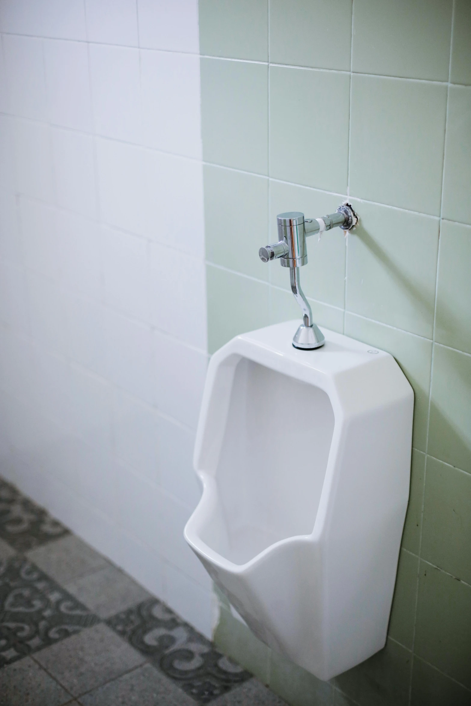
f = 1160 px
Width of the white ceramic urinal please. ~1 ft
Guess how far the white ceramic urinal is from the lens. ~7 ft
How long is the white ceramic urinal at its longest point? ~2 ft
